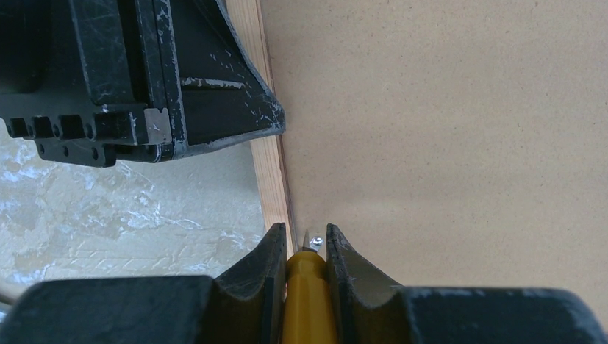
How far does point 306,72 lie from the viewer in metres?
0.176

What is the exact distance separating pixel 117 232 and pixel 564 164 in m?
0.291

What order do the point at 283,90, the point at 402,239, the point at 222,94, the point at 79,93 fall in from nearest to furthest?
the point at 79,93 → the point at 222,94 → the point at 283,90 → the point at 402,239

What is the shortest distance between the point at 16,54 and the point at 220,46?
0.068m

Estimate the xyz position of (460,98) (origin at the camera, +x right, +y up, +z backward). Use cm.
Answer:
(9.3, 4.4, -18.6)

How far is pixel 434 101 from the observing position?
18.5 cm

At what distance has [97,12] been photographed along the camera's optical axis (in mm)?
75

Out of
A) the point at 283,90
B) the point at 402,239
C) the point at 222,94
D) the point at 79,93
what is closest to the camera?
the point at 79,93

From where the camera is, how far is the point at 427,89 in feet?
0.600

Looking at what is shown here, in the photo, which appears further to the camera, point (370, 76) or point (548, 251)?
point (548, 251)

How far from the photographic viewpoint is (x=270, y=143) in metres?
0.176

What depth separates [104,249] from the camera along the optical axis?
202 millimetres

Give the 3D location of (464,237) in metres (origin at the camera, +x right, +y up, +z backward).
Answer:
(0.109, -0.044, -0.211)

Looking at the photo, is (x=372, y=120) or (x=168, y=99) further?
(x=372, y=120)

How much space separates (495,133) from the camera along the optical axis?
19.4 centimetres

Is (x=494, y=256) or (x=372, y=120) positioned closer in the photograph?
(x=372, y=120)

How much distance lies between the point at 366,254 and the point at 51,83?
0.181 meters

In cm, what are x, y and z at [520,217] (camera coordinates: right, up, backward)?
(14.7, -3.1, -21.1)

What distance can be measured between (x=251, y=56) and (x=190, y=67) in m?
0.058

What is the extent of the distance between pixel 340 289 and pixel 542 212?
205 millimetres

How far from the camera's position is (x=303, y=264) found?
0.366 feet

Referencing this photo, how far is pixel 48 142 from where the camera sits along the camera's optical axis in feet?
0.356

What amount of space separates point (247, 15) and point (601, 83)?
0.216 meters
